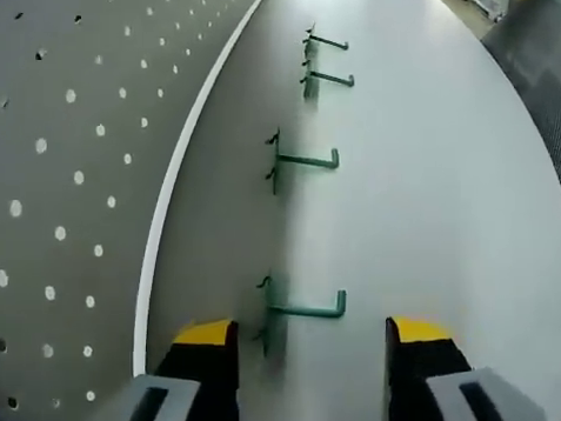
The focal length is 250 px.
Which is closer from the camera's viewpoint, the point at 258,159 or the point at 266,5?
the point at 258,159

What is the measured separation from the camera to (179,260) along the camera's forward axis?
14.5cm

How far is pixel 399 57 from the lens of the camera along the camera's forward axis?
0.202 meters

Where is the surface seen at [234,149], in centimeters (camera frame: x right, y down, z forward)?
(-3.3, -4.3, 17.2)

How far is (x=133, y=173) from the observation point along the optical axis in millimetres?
125

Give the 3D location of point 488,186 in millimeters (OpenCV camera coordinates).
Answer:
(155, -18, 138)

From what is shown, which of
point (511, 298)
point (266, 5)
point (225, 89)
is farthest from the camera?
point (266, 5)

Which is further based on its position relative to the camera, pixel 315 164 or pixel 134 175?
pixel 315 164

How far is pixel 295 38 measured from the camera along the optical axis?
0.750 ft

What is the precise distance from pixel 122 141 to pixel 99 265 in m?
0.065

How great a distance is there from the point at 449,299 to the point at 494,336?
0.160 ft

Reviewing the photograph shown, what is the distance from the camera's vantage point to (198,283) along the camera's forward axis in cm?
13.8

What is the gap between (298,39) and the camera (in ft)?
0.744

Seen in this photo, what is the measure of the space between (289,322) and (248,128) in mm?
135

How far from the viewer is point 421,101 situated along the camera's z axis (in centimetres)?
17.4

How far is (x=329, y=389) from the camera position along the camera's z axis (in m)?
0.107

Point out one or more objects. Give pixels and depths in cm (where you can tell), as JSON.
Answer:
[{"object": "pegboard", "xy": [60, 154]}, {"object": "white table", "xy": [448, 189], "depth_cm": 14.1}]

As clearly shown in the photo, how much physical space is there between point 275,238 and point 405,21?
13.48 inches
